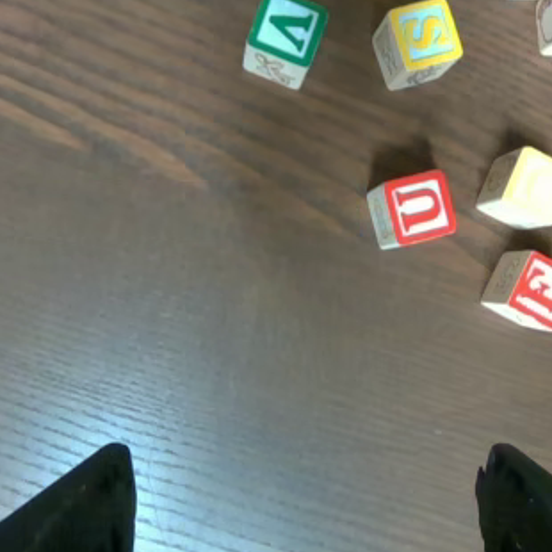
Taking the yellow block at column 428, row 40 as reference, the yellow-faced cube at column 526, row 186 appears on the right side in the photo.
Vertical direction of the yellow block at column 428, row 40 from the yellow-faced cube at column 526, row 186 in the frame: up
